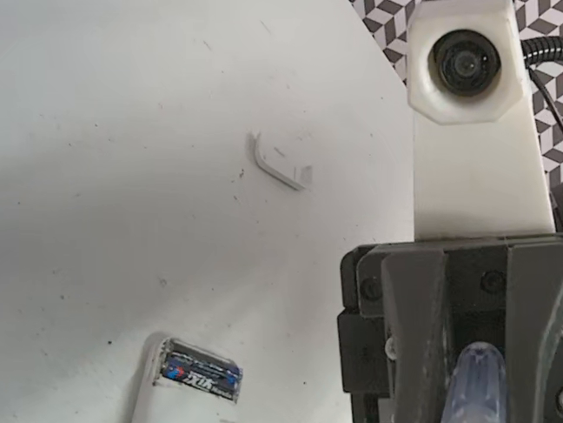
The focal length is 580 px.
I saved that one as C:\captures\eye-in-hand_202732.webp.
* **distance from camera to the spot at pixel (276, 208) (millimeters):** 473
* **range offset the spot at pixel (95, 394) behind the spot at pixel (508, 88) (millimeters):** 153
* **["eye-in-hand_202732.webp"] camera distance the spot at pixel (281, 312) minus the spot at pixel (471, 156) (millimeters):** 245
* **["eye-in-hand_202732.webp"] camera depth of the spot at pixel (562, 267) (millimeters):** 151
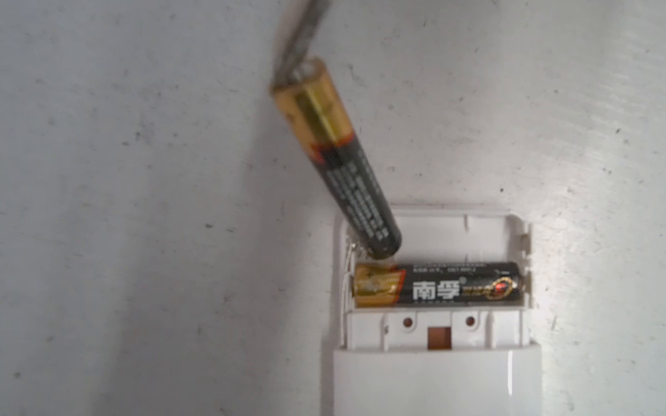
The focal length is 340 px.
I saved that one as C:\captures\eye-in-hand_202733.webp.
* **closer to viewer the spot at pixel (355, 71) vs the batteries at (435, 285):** batteries at (435, 285)
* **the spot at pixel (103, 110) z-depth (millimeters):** 120
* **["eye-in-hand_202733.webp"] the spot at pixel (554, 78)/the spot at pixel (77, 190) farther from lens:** spot at pixel (77, 190)
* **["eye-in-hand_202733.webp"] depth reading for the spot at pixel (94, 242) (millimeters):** 116
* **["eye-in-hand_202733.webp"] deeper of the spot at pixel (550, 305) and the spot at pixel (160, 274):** spot at pixel (160, 274)
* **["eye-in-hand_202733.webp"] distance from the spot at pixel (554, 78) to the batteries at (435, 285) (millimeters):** 70
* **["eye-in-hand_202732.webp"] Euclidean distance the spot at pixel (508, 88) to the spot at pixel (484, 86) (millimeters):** 8
